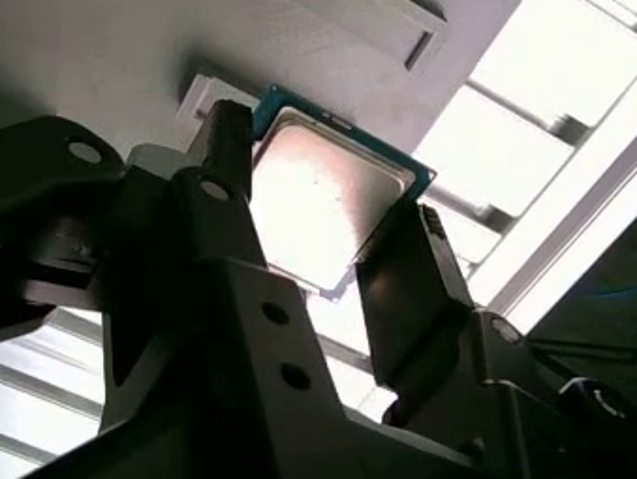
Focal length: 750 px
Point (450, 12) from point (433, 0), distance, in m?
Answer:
0.006
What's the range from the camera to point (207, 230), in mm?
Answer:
100
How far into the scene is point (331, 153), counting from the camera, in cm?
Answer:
14.3
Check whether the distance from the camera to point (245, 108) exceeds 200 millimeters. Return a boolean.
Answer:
False
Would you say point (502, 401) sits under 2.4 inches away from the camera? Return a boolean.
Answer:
False
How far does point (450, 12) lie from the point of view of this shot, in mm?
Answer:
222
